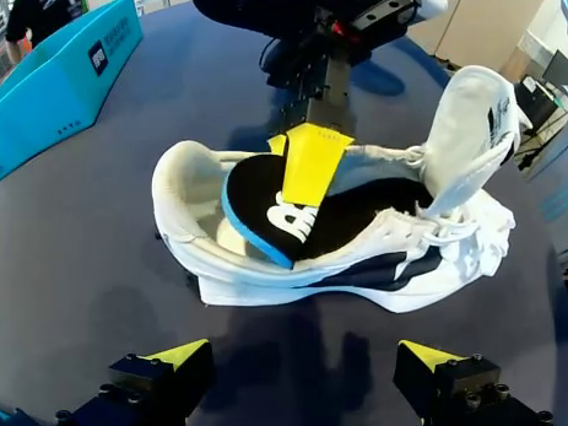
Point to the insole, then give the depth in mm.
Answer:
[271, 211], 119 mm

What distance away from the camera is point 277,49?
0.505 feet

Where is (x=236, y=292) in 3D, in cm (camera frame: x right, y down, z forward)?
(-3.5, 5.7, 17.9)

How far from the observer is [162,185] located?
116 mm

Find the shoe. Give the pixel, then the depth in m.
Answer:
(345, 253), 0.123 m

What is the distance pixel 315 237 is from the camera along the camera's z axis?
0.13 m

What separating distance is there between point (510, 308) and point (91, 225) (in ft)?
1.52

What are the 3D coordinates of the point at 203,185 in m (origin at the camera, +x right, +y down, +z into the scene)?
(-0.046, -0.016, 0.144)

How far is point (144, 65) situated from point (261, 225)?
0.47 meters

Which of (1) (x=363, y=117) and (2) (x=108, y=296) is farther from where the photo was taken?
(1) (x=363, y=117)

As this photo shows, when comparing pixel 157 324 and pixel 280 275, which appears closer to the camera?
pixel 280 275

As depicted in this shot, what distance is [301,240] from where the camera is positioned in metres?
0.12

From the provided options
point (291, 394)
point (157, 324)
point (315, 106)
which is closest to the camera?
point (315, 106)

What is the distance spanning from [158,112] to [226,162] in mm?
232

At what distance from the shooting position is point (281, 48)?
0.15m

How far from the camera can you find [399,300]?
169 mm

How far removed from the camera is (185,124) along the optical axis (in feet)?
0.95

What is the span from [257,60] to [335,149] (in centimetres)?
33.7

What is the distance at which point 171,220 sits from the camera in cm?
11.7
